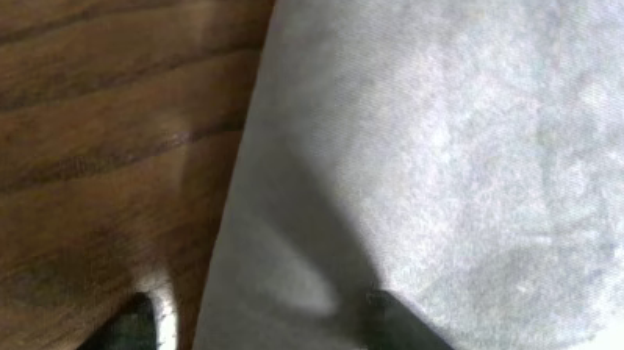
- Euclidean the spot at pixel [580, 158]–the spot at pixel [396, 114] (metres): 0.064
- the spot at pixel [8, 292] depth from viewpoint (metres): 0.088
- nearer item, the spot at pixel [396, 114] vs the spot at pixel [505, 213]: spot at pixel [396, 114]
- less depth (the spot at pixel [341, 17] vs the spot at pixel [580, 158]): spot at pixel [341, 17]
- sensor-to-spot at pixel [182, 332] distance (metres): 0.105
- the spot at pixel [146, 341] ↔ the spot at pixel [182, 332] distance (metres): 0.020
